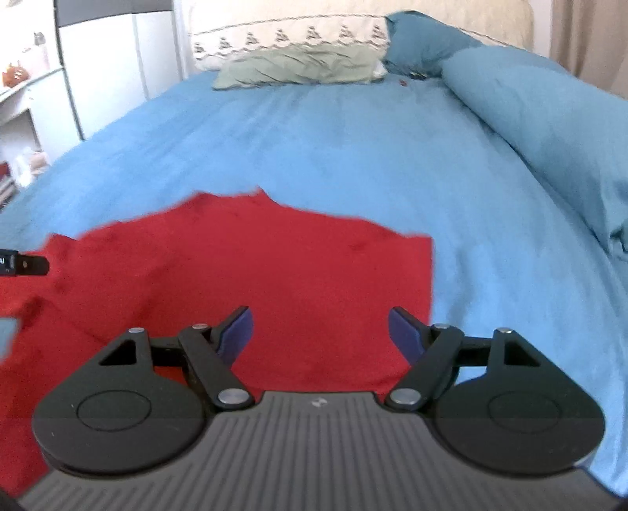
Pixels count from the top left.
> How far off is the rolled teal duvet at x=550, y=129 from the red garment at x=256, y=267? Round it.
Roughly 50 cm.
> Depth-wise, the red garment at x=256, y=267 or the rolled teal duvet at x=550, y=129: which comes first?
The red garment.
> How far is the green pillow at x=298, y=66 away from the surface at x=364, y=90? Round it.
Roughly 24 cm.
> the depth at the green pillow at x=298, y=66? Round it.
Roughly 83 cm.
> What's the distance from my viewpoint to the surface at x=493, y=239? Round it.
Roughly 27 cm.
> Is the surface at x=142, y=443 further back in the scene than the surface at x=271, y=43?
Nope.
